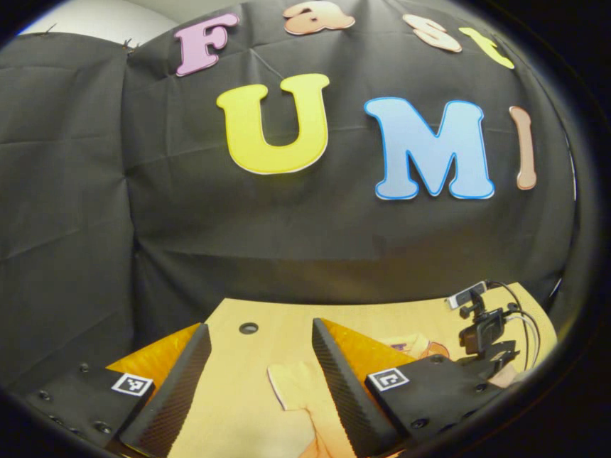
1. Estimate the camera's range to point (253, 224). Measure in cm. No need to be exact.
67cm
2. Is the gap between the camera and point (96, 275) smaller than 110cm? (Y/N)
Y
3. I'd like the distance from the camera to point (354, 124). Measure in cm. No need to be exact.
56cm
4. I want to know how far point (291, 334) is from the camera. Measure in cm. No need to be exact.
56cm
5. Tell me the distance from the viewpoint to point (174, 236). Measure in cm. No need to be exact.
71cm
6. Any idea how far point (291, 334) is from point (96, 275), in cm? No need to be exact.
69cm
